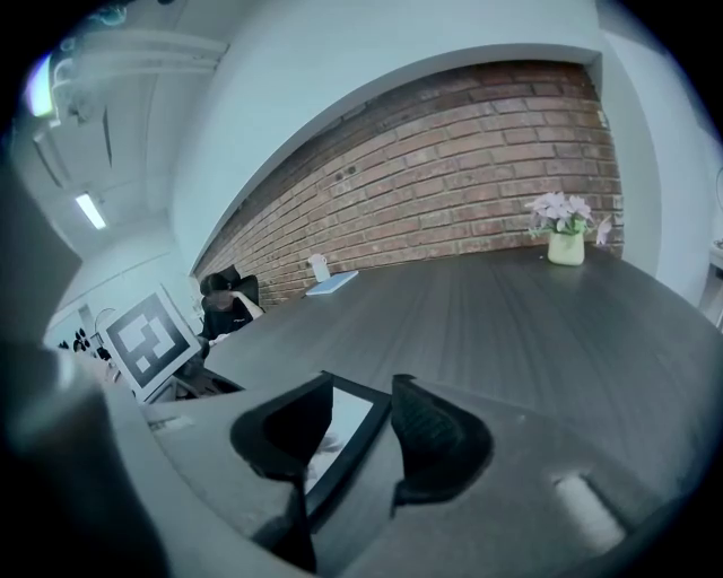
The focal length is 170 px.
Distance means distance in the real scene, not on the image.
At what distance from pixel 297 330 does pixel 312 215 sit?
0.666 metres

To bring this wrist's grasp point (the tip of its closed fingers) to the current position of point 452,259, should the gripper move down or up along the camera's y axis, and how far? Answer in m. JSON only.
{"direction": "up", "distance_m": 0.164}

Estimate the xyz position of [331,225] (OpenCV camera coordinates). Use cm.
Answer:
(-15.5, -32.2, 81.1)

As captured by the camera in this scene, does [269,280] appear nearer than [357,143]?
No

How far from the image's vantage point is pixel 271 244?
1105 mm

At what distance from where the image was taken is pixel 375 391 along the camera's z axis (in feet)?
0.620

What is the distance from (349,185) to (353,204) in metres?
0.087

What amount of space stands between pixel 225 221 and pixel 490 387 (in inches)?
73.82

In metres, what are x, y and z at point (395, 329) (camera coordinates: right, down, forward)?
(0.060, 0.071, 0.302)

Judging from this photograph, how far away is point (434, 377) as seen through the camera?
18.3 cm

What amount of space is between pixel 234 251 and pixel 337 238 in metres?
1.308

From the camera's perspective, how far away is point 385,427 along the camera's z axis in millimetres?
143

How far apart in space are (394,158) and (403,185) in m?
0.114

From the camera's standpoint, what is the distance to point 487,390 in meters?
0.141

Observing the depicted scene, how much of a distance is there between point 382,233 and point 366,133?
426mm

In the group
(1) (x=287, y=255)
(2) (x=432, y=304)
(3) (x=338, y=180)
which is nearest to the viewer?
(2) (x=432, y=304)

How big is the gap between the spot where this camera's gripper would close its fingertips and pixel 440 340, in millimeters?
182

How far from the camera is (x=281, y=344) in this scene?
1.184ft

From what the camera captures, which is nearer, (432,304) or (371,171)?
(432,304)

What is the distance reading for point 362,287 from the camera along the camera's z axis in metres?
0.578

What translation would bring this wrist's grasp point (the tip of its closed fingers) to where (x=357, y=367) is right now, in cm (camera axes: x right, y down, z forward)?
(-0.1, 6.2, 13.3)

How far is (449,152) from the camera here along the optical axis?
1.514 ft

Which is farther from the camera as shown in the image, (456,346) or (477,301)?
(477,301)

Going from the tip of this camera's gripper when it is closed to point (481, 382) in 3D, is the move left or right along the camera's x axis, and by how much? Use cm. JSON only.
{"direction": "right", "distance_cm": 13.8}

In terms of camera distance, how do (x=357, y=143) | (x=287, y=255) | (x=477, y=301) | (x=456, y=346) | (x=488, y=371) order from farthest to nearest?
(x=287, y=255), (x=357, y=143), (x=477, y=301), (x=456, y=346), (x=488, y=371)

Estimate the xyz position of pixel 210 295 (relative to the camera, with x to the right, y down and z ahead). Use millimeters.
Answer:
(-944, 33, 855)

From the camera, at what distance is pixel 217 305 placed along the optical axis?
3.100 ft
